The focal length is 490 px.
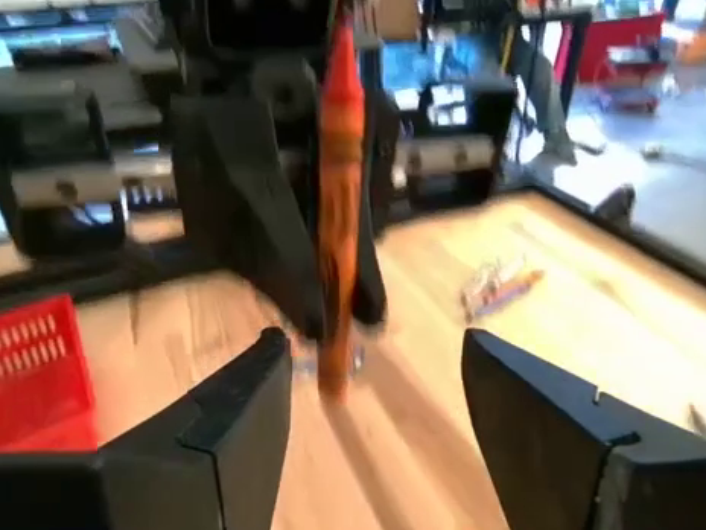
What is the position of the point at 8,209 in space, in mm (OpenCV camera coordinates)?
(-107, -17, 149)

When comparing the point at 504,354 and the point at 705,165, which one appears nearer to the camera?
the point at 504,354

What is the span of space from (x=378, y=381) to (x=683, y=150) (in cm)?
339.7

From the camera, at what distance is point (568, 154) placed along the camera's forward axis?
304.7 cm

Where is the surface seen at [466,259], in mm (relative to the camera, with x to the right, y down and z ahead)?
(128, -6, 562)

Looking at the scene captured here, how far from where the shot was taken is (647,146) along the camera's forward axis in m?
3.12

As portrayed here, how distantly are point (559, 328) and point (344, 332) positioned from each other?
1.302 feet

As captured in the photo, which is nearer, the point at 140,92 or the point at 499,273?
the point at 499,273

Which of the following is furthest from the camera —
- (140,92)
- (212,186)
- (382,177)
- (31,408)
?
(140,92)

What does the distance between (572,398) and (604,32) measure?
165.03 inches

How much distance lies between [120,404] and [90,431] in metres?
0.06

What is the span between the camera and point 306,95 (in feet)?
0.56

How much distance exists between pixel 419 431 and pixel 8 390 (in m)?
0.34

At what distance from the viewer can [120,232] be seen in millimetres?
177

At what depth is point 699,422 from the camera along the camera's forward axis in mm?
371

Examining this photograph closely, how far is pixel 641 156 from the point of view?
2988mm

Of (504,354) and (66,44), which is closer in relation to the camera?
(504,354)

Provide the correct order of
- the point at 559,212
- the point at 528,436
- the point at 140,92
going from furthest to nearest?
the point at 140,92
the point at 559,212
the point at 528,436

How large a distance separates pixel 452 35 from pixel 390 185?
7.540 feet

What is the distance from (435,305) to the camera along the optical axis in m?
0.49

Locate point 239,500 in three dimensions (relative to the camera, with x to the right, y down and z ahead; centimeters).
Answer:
(-1.5, 3.1, 6.5)

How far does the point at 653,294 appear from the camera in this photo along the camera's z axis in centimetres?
50.3

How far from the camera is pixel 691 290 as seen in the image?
0.51m
